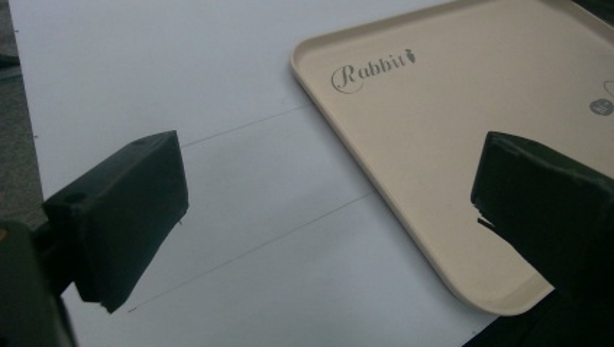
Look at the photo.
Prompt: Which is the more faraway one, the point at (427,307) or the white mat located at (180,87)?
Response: white mat located at (180,87)

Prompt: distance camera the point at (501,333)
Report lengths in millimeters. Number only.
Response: 187

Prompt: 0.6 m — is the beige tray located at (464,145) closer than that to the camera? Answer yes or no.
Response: yes

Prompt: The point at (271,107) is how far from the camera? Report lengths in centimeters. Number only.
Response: 25.7

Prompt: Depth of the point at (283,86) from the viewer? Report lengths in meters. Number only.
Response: 0.271

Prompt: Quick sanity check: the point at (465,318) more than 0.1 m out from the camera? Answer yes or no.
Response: yes

